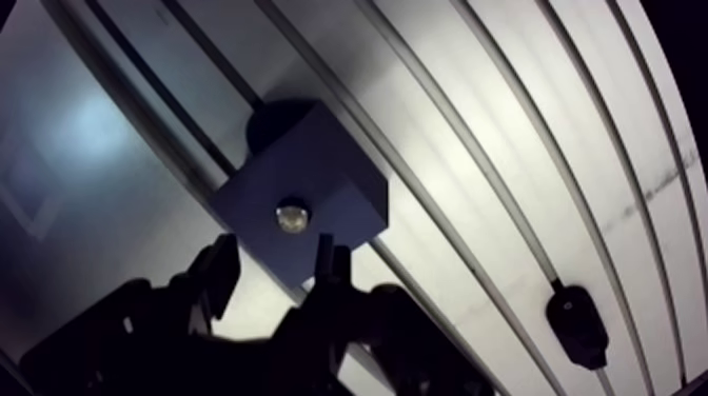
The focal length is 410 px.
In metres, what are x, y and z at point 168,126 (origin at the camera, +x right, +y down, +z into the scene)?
(-0.137, -0.062, 0.279)

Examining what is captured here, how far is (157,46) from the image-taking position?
25.2 centimetres

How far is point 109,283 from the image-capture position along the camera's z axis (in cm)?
33.3

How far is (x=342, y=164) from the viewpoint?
213mm

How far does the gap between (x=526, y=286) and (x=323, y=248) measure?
0.715 feet

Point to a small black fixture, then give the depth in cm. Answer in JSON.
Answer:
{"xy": [575, 325], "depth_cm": 29.8}

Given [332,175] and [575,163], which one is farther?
[575,163]

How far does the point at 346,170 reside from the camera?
0.697 feet

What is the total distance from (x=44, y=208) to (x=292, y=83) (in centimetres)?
27.0

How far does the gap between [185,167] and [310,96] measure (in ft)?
0.363

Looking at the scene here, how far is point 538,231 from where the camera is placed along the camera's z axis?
0.941 feet

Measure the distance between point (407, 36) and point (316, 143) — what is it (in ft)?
0.329

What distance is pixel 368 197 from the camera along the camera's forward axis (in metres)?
0.217

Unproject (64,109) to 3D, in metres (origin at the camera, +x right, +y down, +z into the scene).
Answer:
(-0.233, -0.082, 0.263)

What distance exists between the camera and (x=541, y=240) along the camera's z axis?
29.0 cm

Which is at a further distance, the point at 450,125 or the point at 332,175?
the point at 450,125

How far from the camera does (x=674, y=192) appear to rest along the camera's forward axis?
261 millimetres

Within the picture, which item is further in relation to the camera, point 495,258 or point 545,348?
point 545,348
